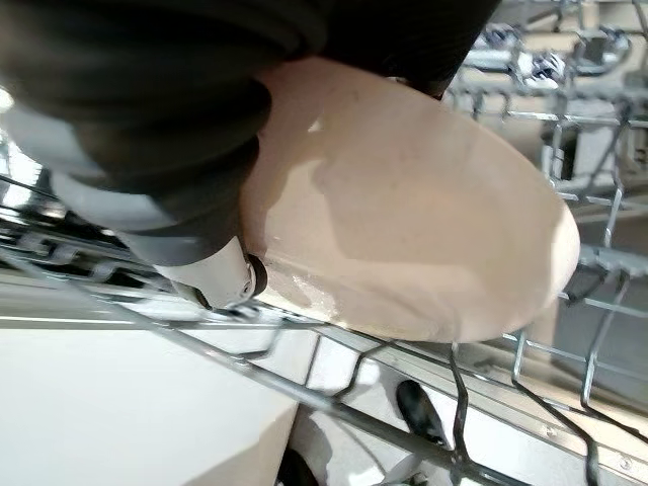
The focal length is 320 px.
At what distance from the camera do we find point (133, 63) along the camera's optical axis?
4.0cm

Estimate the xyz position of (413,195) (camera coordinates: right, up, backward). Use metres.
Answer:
(0.031, 0.019, -0.095)

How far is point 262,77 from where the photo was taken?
2.81 inches

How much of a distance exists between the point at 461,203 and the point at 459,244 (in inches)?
0.66

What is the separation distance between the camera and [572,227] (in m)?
0.11

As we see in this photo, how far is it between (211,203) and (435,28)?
0.06m

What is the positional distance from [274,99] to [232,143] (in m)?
0.02

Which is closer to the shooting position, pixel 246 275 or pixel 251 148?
pixel 251 148

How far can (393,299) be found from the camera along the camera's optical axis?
0.12m

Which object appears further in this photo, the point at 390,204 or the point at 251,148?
the point at 390,204

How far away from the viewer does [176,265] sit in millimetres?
80

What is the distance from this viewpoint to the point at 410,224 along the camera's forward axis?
0.331ft

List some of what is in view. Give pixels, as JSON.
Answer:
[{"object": "plate", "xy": [405, 234]}]

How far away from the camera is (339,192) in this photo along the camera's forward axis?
87 mm

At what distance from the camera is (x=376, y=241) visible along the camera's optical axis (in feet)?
0.35

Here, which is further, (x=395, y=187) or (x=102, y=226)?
(x=395, y=187)

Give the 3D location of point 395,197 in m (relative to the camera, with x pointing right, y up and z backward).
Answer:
(0.026, 0.018, -0.095)

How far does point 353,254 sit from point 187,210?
0.06 metres
